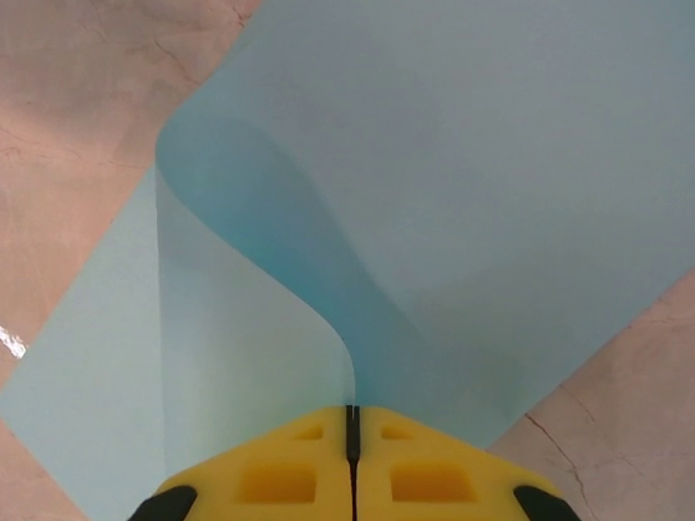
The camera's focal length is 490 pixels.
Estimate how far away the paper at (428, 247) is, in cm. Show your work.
Real size ~ 9.7 cm
Endpoints: (242, 35), (552, 388)
Size in the image = sqrt((552 - 242)**2 + (388 - 35)**2) = 470 px
Depth = focal length * real size / size in the image = 490 * 9.7 / 470 = 10.1 cm
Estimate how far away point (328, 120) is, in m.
0.102
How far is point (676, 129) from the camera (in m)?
0.086
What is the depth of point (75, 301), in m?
0.124
